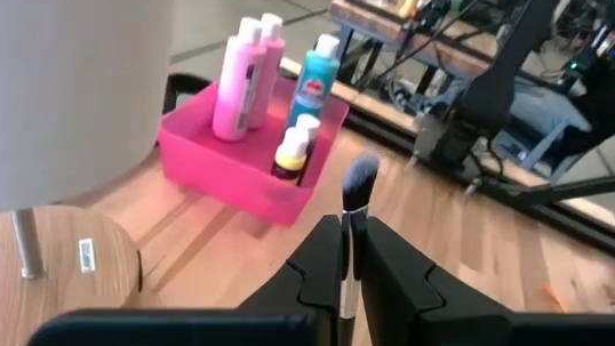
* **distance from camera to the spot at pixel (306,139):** 41 cm
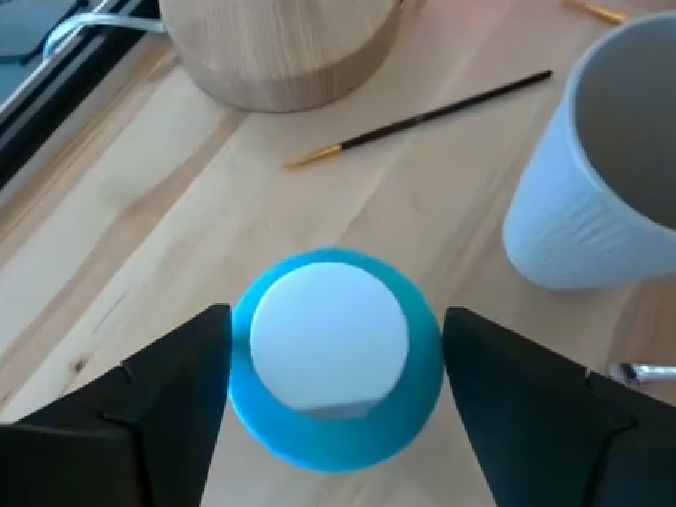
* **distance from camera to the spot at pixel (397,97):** 28 cm
